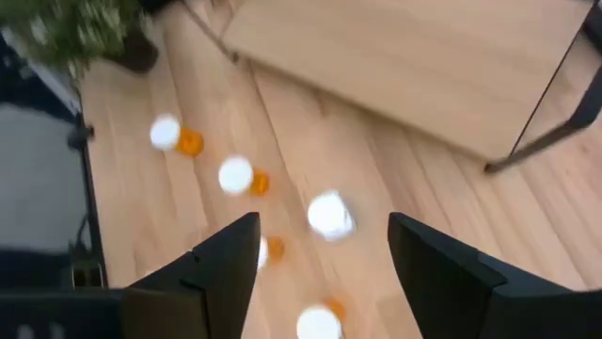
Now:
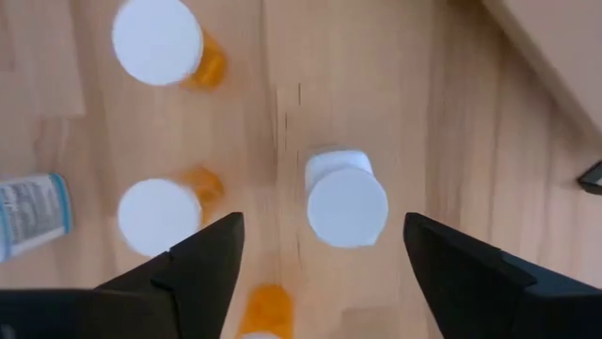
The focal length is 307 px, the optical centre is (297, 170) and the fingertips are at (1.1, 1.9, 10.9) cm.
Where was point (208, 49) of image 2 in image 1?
[257, 174]
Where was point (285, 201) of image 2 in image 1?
[318, 243]
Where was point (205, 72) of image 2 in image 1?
[259, 184]
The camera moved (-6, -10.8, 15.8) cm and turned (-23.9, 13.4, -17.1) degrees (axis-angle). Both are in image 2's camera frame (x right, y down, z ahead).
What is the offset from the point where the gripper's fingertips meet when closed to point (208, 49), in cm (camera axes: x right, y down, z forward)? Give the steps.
In image 1: (257, 174)
Lens distortion: small
Corrected for the turn = (257, 174) rotated by (23.9, -13.4, 17.1) degrees = (194, 9)
Shift in y = 9 − 49 = -40 px
Pixels from centre = 9 − 170 = -161 px
Depth = (focal length × move down − pixels from centre × move ahead) ÷ shift = (307 × (-10.8) − (-161) × 15.8) ÷ (-40) = (-3315.6 − (-2543.8)) ÷ (-40) = -771.8 ÷ (-40) = 19.3 cm
Right of the camera = (x − centre x) × depth ÷ focal length = (208 − 297) × 19.3 ÷ 307 = -5.6 cm
Down from the camera = (y − centre y) × depth ÷ focal length = (49 − 170) × 19.3 ÷ 307 = -7.6 cm
Offset = (right, down, depth) − fingertips = (-5.6, -7.6, 19.3) − (1.1, 1.9, 10.9) = (-6.7, -9.5, 8.4) cm
Between the fingers? no
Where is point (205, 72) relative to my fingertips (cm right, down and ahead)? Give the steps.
In image 1: (259, 184)
Lens distortion: small
Corrected for the turn = (259, 184) rotated by (23.9, -13.4, 17.1) degrees = (194, 22)
Shift in y = 22 − 72 = -50 px
Pixels from centre = 22 − 170 = -148 px
Depth = (focal length × move down − pixels from centre × move ahead) ÷ shift = (307 × (-10.8) − (-148) × 15.8) ÷ (-50) = (-3315.6 − (-2338.4)) ÷ (-50) = -977.2 ÷ (-50) = 19.5 cm
Right of the camera = (x − centre x) × depth ÷ focal length = (205 − 297) × 19.5 ÷ 307 = -5.8 cm
Down from the camera = (y − centre y) × depth ÷ focal length = (72 − 170) × 19.5 ÷ 307 = -6.2 cm
Offset = (right, down, depth) − fingertips = (-5.8, -6.2, 19.5) − (1.1, 1.9, 10.9) = (-6.9, -8.1, 8.6) cm
Between the fingers? no
